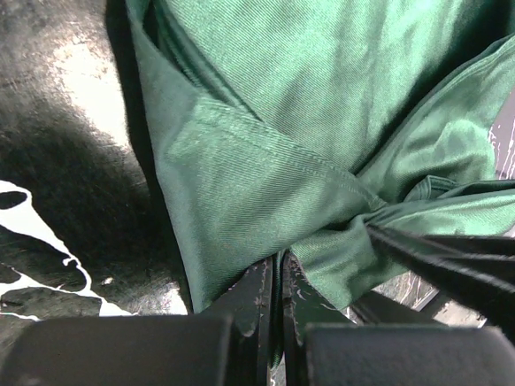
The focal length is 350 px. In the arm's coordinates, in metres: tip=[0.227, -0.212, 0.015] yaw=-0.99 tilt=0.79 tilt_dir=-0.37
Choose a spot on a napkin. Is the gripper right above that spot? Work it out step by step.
Napkin: at (265, 168)
Spot straight below the gripper: (280, 260)
Offset right in the picture ~ -0.006 m
Offset up in the picture ~ 0.042 m
Picture right, in the arm's axes = (cos(yaw), sin(yaw)) = (cos(-0.99), sin(-0.99)) = (0.549, -0.836)
Picture up, in the arm's axes = (-sin(yaw), cos(yaw)) = (0.836, 0.549)
Move = offset right * picture right + offset up * picture up = -0.006 * (0.549, -0.836) + 0.042 * (0.836, 0.549) = (0.032, 0.028) m
Goal = tip + move = (0.227, -0.212) + (0.032, 0.028) = (0.259, -0.184) m
Distance to move = sqrt(0.032**2 + 0.028**2) = 0.043 m
Lined up (within 0.02 m)? 0.043 >= 0.02, so no
